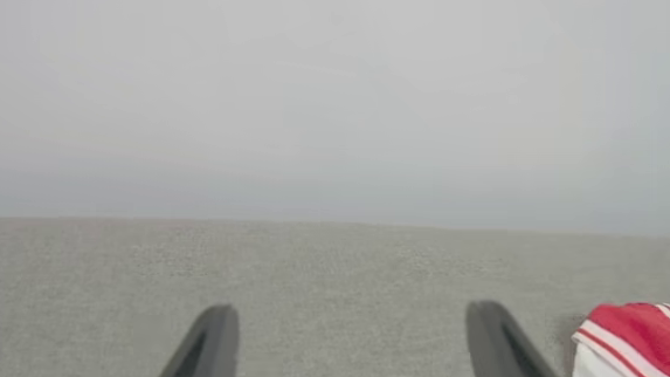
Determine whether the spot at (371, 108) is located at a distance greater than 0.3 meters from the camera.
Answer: yes
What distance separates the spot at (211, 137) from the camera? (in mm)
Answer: 494 millimeters
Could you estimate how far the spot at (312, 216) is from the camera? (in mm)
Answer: 558 millimeters
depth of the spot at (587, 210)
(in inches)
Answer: 25.0 inches
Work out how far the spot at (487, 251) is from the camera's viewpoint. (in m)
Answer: 0.409 meters
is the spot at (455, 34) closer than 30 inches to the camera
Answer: yes
